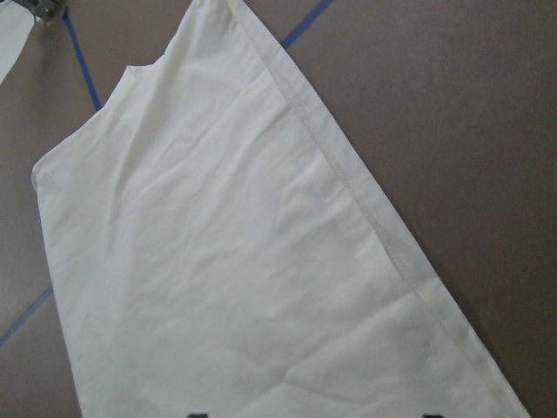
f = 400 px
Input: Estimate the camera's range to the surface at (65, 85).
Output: About 52.9 cm.
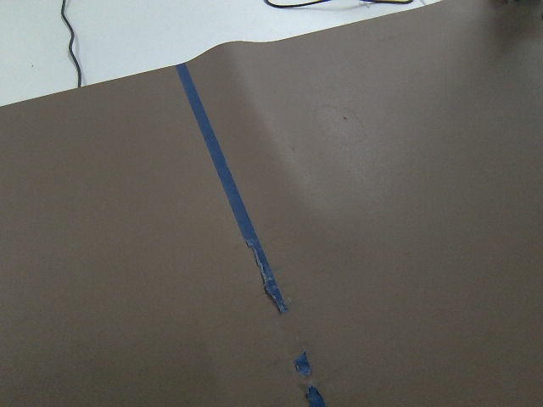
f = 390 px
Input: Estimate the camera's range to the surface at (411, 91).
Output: About 37.8 cm.
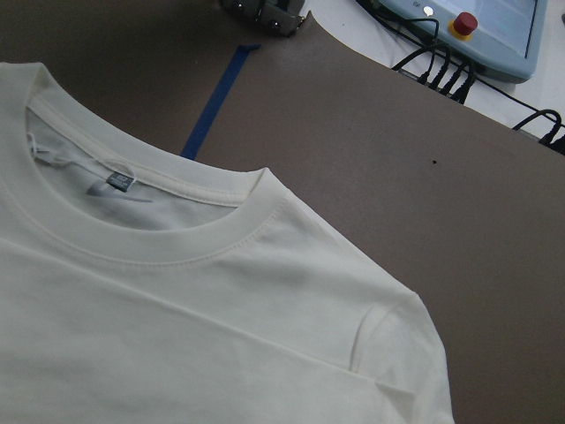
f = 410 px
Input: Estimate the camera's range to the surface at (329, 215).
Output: About 30.2 cm.
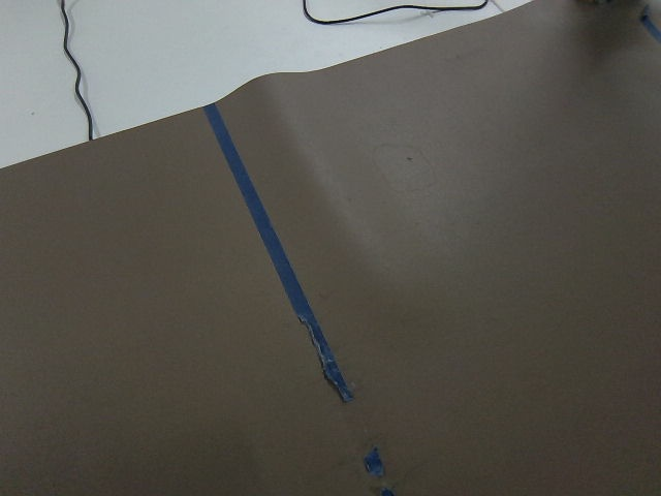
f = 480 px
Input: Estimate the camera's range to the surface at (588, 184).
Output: About 35.2 cm.
